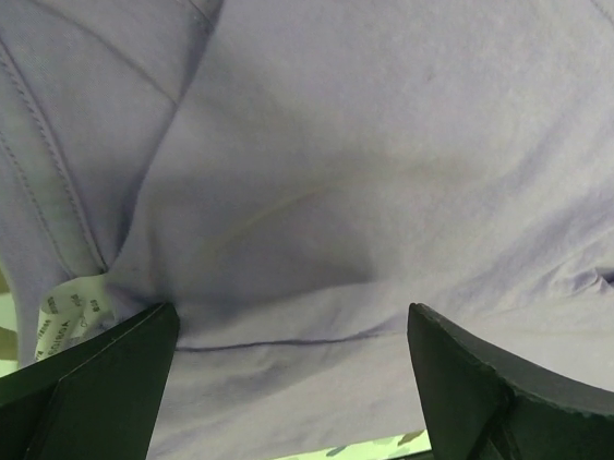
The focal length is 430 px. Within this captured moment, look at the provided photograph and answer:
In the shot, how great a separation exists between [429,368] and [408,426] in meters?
0.138

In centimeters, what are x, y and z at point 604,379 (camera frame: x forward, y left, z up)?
(27.5, -19.9, -10.0)

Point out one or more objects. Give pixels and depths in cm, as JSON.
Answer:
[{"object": "white label", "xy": [67, 309], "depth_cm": 13.2}, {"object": "cloth", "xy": [373, 141], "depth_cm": 13.2}]

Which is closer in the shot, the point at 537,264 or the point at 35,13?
the point at 35,13

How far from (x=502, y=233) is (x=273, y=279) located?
0.095m

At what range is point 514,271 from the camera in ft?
0.601

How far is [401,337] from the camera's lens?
188 mm

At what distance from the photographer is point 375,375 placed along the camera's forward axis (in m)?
0.196

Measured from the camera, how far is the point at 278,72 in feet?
0.379

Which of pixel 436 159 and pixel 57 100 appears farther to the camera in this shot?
pixel 436 159

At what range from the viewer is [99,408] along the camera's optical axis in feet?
0.302

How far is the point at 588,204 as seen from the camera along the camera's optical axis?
177 mm

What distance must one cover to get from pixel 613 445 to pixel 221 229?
108mm

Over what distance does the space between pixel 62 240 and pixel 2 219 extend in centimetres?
1.6

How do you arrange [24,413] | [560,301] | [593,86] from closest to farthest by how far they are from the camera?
[24,413] < [593,86] < [560,301]

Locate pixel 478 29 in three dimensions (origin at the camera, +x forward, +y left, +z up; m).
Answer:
(0.126, -0.051, 0.059)

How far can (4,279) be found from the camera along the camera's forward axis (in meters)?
0.129

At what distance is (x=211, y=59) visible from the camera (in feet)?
0.363
